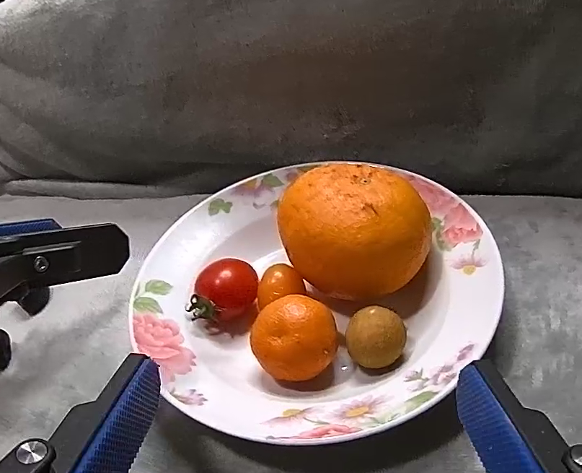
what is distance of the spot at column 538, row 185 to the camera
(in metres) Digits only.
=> 0.257
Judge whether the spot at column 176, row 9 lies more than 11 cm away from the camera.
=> Yes.
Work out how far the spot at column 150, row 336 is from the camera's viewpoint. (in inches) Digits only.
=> 7.7
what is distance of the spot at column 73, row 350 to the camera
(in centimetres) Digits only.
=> 23.4
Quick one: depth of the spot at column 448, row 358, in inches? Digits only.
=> 6.4
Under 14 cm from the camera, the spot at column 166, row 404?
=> No.
